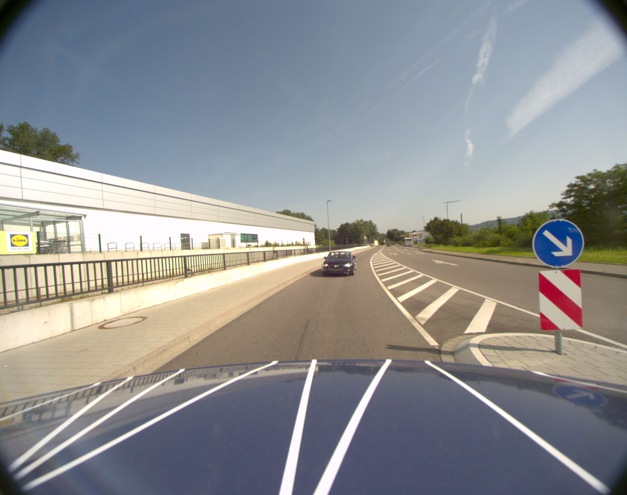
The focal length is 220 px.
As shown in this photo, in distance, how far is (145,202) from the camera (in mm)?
21508

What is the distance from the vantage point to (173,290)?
6784 millimetres

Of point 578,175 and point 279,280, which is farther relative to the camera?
point 578,175

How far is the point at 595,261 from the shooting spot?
1183 centimetres

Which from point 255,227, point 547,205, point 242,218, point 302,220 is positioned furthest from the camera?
point 302,220

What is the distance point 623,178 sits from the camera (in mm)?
16550

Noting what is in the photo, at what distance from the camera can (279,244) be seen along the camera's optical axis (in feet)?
123

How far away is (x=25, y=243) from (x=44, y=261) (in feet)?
3.35

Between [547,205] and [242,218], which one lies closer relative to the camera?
[547,205]

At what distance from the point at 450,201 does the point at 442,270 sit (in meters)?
47.2

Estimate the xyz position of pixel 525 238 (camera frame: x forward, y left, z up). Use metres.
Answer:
(23.85, -22.87, 1.21)

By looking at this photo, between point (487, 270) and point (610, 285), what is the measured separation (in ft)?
15.5

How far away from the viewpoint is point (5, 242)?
9342 millimetres

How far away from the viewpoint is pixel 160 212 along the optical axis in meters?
22.8

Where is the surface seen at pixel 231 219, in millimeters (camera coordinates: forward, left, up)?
(32259, 12200, 4416)

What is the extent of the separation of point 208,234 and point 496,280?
95.1ft

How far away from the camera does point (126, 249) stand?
65.7ft

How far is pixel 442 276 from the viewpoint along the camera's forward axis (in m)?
10.9

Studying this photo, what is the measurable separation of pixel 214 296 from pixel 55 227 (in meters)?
17.6

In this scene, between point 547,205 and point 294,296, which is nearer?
point 294,296

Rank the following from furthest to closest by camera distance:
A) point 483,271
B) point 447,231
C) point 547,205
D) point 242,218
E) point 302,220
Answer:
point 302,220 > point 447,231 > point 242,218 > point 547,205 > point 483,271

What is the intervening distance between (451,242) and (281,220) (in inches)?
1349

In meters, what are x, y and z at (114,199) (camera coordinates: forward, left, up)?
(19.20, 17.44, 4.42)
